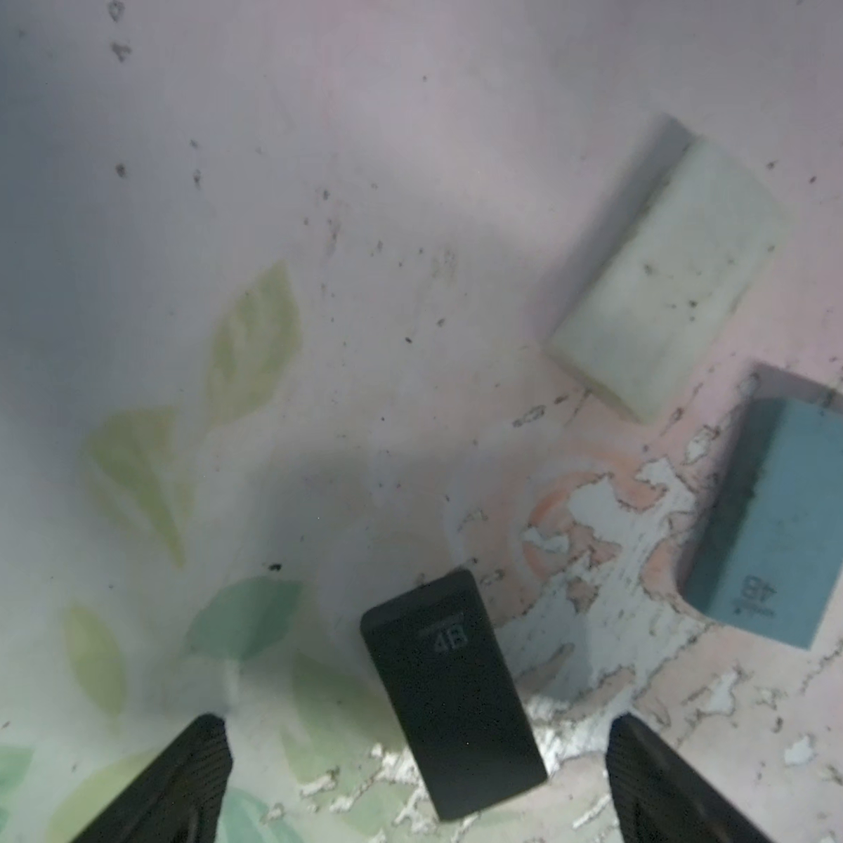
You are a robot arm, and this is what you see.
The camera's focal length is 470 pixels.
To line the gripper up with the blue eraser at 807,461, it needs to move 7 centimeters to the right.
The vertical component of the blue eraser at 807,461's offset from the gripper axis, in the wrist image, is 4 centimeters up.
The approach depth from the fingertips to the blue eraser at 807,461 is about 2 centimeters.
